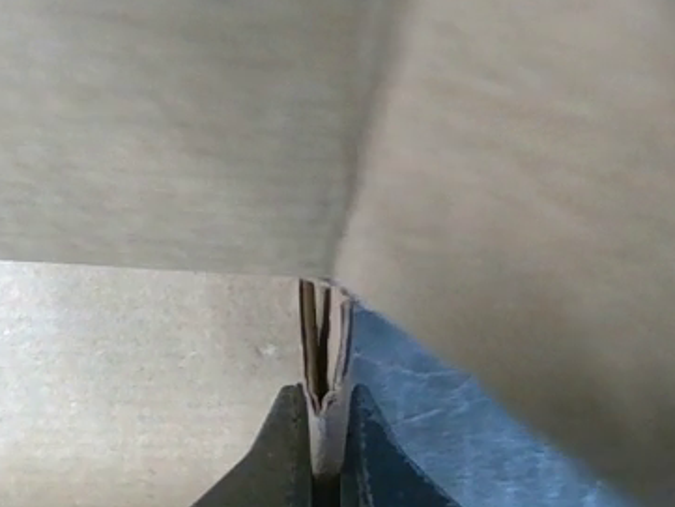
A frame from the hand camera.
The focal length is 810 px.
closer to camera: the point at x=273, y=448 or the point at x=42, y=283?
point at x=273, y=448
Verify: the point at x=341, y=476 has smaller depth from the camera than the point at x=214, y=283. Yes or no?
Yes.
what is distance of the point at x=324, y=500 to the camera
Give it in centimeters. A rough figure will do.
9
what depth is the point at x=169, y=489 at
Give it in centimeters. A rough figure will do.
21
Depth of the point at x=12, y=315 from the viewer? Give it in centimeters. A rough figure will do.
19
Distance of the point at x=214, y=283 relative to the point at x=341, y=476? Give it in centimeters. A rough figure will do.
9
